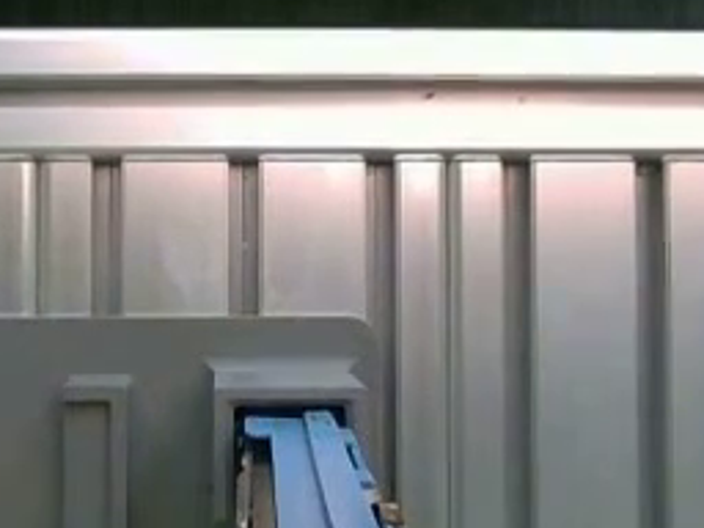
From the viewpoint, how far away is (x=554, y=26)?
1.166 meters

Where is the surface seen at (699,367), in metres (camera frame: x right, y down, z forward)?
(0.102, 0.030, 0.331)

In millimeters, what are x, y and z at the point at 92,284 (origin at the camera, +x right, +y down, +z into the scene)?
(-75, 6, 309)

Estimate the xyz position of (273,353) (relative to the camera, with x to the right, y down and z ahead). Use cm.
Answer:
(-2.3, 2.5, 30.9)

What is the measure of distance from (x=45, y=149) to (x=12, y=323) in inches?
1.99

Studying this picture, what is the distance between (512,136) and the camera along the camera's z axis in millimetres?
324

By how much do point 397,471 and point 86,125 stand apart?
0.438 ft

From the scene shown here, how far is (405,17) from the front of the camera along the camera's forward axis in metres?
1.144

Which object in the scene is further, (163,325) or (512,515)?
(512,515)

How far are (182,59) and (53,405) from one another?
0.345ft

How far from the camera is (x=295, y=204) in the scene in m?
0.316

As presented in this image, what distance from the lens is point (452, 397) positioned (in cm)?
32.3

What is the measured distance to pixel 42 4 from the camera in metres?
1.095

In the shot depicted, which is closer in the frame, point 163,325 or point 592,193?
point 163,325

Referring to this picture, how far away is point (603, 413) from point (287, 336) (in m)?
0.096

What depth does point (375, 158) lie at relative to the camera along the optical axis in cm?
32.1

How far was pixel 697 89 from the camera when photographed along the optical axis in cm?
33.1

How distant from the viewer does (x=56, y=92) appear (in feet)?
1.014

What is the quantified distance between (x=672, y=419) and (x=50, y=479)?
7.09 inches

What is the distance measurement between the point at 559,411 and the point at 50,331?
149mm
